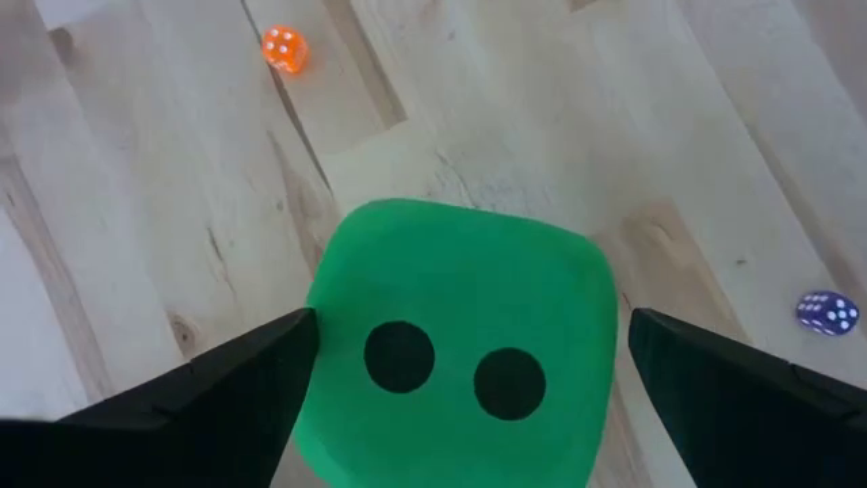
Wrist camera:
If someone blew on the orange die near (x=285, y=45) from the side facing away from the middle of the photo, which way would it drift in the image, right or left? Right
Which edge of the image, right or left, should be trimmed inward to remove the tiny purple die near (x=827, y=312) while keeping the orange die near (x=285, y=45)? Right
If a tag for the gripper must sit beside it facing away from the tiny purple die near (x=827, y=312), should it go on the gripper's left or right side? Left
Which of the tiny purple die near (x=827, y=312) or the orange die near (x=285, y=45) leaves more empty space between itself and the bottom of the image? The orange die
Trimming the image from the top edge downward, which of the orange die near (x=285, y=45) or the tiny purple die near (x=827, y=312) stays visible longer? The tiny purple die
